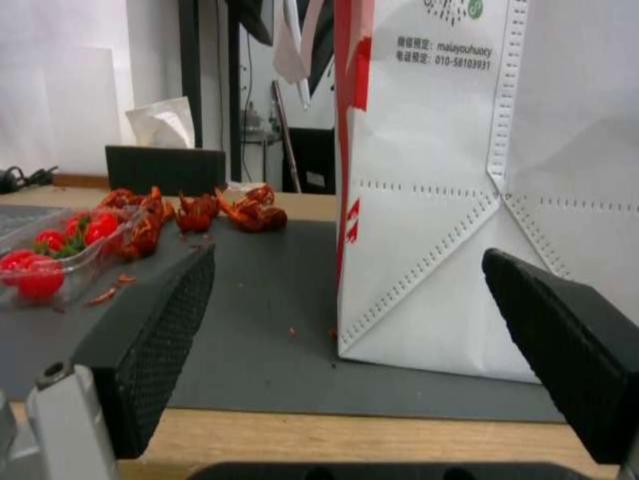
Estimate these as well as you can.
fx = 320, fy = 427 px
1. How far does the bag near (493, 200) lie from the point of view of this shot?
It's roughly 19.2 cm from the lens.
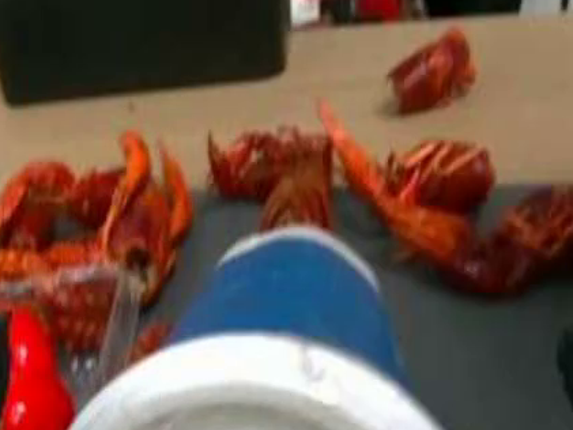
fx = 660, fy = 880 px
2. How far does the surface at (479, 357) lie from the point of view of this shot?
It's roughly 25.3 cm from the lens.
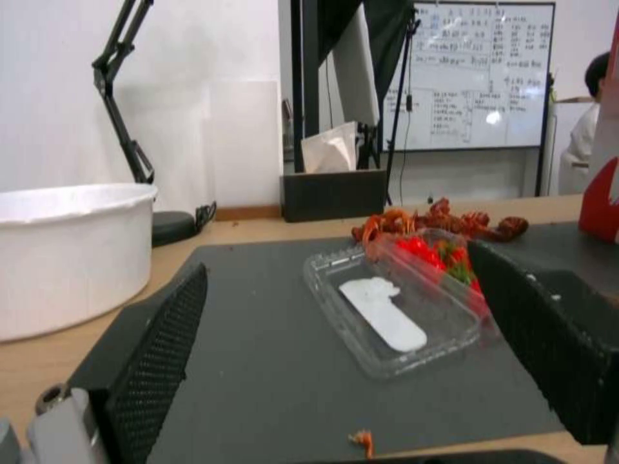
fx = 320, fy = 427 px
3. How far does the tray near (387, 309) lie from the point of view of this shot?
It's roughly 30.3 cm from the lens.
